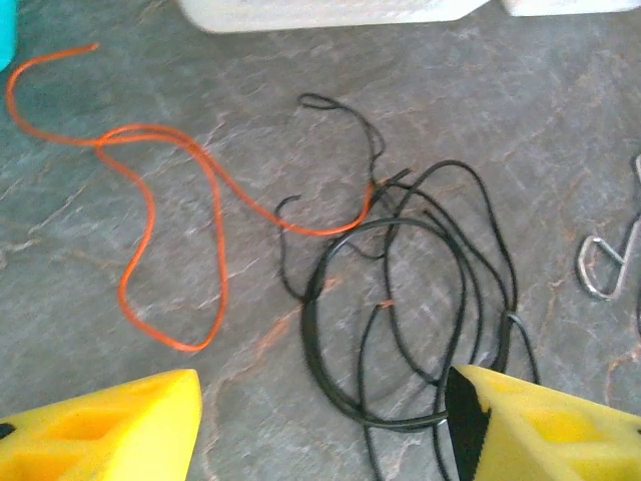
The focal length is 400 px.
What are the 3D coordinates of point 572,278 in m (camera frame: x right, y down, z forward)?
(0.172, 0.025, 0.262)

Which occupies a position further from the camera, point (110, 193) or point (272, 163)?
point (272, 163)

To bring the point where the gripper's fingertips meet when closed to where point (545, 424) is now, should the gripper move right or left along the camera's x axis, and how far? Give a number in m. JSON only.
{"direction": "right", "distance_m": 0.040}

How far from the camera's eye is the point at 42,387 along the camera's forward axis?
0.136 metres

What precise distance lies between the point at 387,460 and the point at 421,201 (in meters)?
0.135

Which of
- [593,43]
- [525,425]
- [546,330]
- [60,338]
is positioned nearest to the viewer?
[525,425]

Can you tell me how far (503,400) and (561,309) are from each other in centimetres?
21.6

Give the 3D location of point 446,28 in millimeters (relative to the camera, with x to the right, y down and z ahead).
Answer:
(94, -154, 282)

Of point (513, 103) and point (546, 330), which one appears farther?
point (513, 103)

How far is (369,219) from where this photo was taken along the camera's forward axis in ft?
0.690

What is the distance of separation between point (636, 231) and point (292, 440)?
30.7 centimetres

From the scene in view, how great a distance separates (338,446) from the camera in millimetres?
170

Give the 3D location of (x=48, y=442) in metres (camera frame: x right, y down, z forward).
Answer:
(-0.042, 0.031, 0.061)

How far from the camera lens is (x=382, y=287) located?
0.661 feet

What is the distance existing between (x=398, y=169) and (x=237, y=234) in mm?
103

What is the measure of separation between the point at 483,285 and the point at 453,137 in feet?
0.314

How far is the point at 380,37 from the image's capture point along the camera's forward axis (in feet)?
0.826

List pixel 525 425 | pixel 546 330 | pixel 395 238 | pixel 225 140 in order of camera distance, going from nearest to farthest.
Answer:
pixel 525 425 < pixel 225 140 < pixel 395 238 < pixel 546 330

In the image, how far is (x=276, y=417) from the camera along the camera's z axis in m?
0.164

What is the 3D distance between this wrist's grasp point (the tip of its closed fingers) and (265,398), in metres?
0.080

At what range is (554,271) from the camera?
0.257 m

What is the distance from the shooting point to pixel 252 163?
0.629 ft

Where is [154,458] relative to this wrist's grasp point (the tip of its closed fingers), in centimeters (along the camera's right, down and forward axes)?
(-3.1, 0.5, -2.2)

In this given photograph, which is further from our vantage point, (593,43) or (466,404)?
(593,43)

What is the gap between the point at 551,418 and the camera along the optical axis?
0.070 metres

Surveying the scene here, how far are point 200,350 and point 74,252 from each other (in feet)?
0.203

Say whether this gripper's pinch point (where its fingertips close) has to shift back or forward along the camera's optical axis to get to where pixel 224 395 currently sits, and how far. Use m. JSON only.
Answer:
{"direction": "forward", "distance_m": 0.065}
